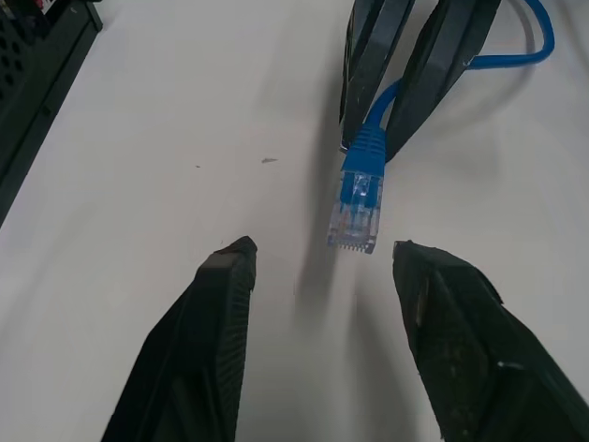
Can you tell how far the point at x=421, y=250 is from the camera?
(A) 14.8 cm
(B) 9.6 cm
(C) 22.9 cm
B
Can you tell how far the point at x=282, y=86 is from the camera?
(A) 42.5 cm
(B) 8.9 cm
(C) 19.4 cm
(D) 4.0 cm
C
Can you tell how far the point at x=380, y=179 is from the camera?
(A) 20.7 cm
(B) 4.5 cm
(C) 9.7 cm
C
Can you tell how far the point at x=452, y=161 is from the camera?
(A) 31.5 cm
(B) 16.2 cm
B
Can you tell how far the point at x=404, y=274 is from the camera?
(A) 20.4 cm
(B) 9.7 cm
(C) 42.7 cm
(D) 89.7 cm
B
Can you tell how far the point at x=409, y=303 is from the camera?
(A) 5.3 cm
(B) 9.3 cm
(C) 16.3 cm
B
